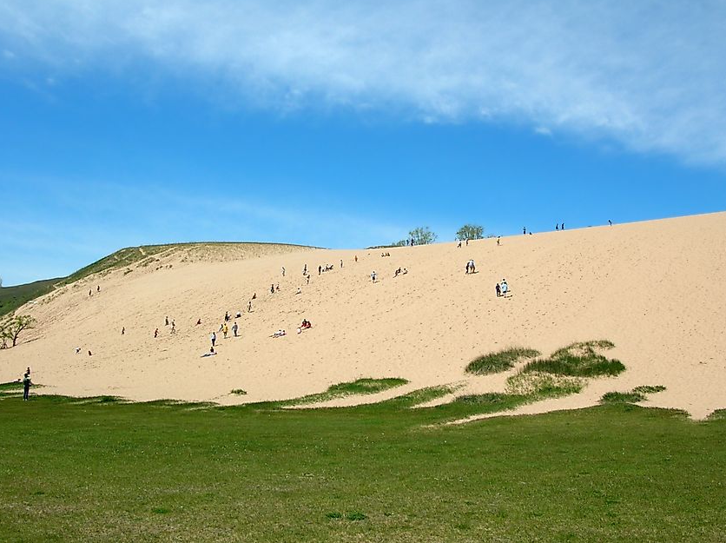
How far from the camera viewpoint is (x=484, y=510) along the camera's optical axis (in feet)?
44.2

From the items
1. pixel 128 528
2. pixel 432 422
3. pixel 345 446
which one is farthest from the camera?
pixel 432 422

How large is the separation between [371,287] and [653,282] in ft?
102

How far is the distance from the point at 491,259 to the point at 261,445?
55724 millimetres

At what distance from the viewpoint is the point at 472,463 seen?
19.3 metres

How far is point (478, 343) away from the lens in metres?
49.9

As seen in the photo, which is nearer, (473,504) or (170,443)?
(473,504)

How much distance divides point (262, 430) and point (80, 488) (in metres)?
12.4

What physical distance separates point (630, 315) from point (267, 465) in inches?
1554

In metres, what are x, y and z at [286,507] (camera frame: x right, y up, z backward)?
(-1.76, -5.42, -13.92)

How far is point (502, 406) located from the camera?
34551 millimetres

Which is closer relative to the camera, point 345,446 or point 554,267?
point 345,446

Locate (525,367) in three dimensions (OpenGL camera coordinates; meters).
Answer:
(11.21, -6.59, -41.83)

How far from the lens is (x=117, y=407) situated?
38787 millimetres

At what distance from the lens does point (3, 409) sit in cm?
3709

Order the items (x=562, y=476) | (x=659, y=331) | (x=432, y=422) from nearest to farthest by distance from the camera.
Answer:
(x=562, y=476) < (x=432, y=422) < (x=659, y=331)

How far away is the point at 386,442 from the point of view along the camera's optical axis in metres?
23.9

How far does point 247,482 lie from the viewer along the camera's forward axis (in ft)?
54.9

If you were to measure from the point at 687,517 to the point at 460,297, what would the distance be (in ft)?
164

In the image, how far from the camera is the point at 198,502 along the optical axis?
1437 cm

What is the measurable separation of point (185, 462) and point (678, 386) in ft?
97.5

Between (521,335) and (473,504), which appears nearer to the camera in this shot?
(473,504)

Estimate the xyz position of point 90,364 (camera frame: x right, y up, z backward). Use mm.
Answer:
(-28747, -9828, -64123)
